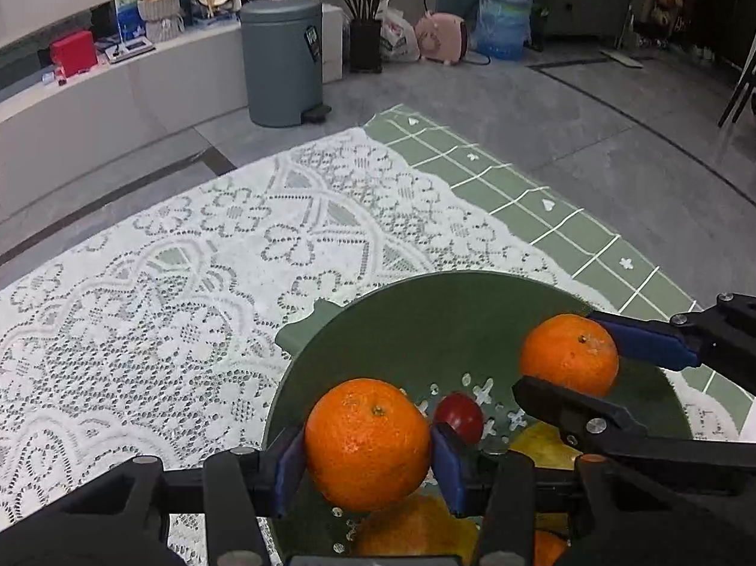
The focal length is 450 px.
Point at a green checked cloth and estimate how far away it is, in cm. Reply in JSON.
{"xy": [539, 207], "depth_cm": 40.5}
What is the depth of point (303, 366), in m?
0.193
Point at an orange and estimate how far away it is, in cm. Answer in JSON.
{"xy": [367, 452], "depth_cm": 13.0}
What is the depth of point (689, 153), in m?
1.482
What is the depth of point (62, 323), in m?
0.296
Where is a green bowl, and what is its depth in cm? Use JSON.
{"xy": [430, 309], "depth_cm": 23.5}
